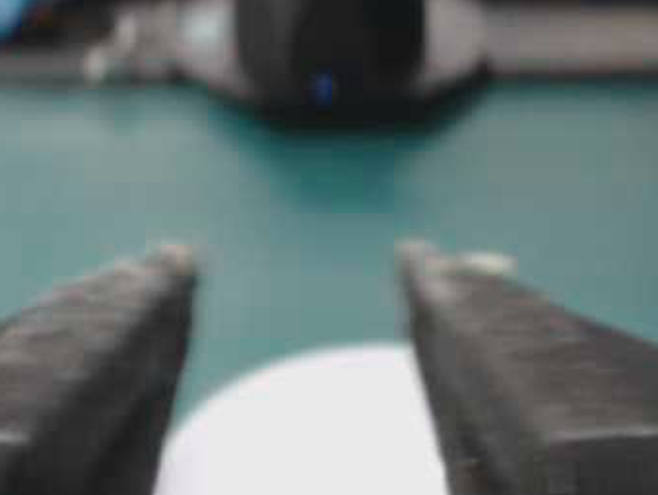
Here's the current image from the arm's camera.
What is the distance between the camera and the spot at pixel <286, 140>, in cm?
approx. 73.0 centimeters
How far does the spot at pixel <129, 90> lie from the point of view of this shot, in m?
approx. 0.786 meters
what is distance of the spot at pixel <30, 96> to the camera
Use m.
approx. 0.779 meters
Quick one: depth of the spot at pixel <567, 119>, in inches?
approx. 29.9 inches
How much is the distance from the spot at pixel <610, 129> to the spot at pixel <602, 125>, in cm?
approx. 0.5 centimeters
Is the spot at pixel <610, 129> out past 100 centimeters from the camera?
no
